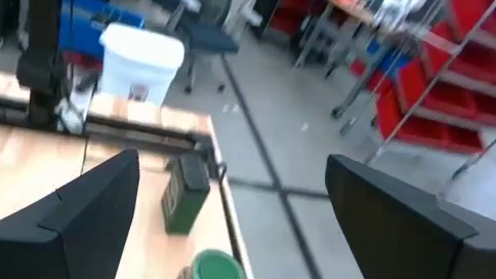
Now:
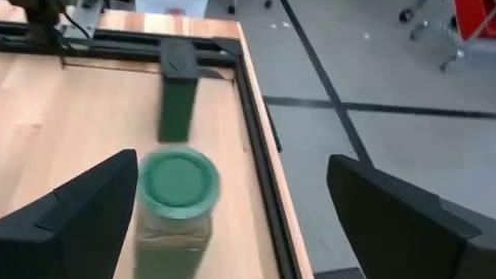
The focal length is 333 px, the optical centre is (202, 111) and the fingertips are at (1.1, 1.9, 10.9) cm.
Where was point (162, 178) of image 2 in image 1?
[207, 272]
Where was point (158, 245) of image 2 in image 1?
out of view
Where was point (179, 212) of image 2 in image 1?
out of view
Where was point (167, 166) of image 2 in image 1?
[210, 265]
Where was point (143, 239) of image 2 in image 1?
out of view
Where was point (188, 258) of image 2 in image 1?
out of view
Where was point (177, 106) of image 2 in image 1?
[189, 208]
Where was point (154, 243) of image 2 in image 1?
out of view
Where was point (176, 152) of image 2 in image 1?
[214, 254]
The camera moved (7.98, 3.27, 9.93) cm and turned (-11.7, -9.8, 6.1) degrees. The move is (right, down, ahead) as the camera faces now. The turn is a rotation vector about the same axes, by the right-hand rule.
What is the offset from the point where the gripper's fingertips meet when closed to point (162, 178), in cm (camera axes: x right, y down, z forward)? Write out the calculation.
Match in image 1: (207, 272)
Lens distortion: small
Corrected for the turn = (207, 272) rotated by (11.7, 9.8, -6.1) degrees = (275, 193)
Shift in x = 275 - 162 = 113 px
Pixels from centre = 275 - 202 = 73 px
Depth = (focal length * move right - pixels from centre * move ahead) / shift = (333 * 7.98 - 73 * 9.93) / 113 = (2657.34 - 724.89) / 113 = 1932.45 / 113 = 17.1 cm
Right of the camera = (x - centre x) * depth / focal length = (162 - 202) * 17.1 / 333 = -2.1 cm
Down from the camera = (y - centre y) * depth / focal length = (178 - 111) * 17.1 / 333 = 3.4 cm
Offset = (right, down, depth) - fingertips = (-2.1, 3.4, 17.1) - (1.1, 1.9, 10.9) = (-3.2, 1.5, 6.2) cm
Between the fingers? no
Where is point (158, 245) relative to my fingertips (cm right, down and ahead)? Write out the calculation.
Match in image 1: out of view, so can't triangulate
Depth: about 17.1 cm
Right of the camera = (x - centre x) * depth / focal length = (158 - 202) * 17.1 / 333 = -2.3 cm
Down from the camera = (y - centre y) * depth / focal length = (245 - 111) * 17.1 / 333 = 6.9 cm
Offset = (right, down, depth) - fingertips = (-2.3, 6.9, 17.1) - (1.1, 1.9, 10.9) = (-3.4, 5.0, 6.2) cm
Between the fingers? no
